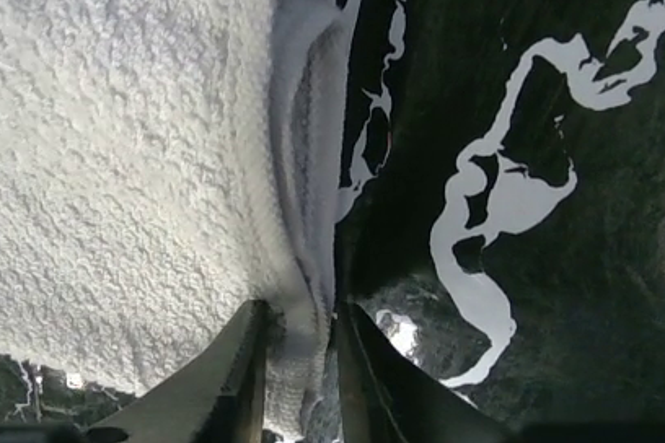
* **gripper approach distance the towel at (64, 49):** 1 in.
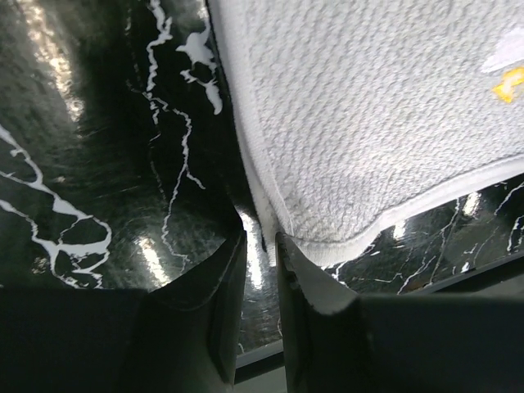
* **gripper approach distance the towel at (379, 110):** 1 in.
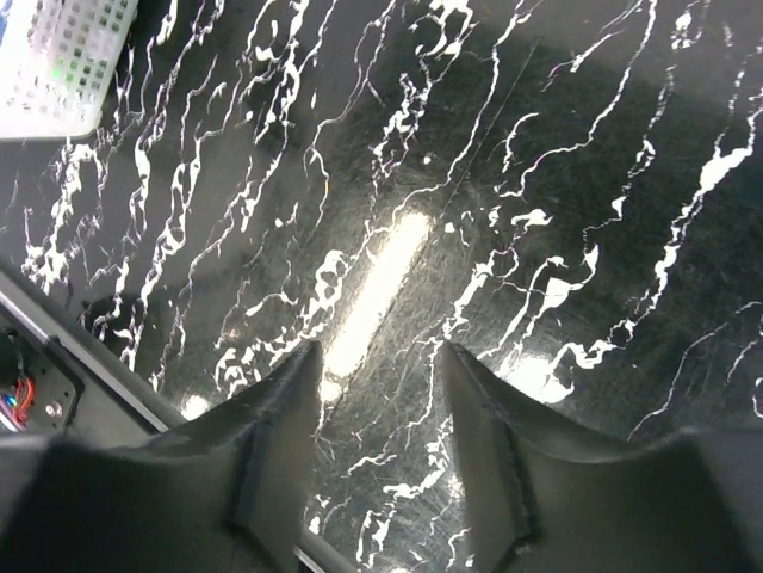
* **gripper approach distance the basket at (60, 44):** 11 in.
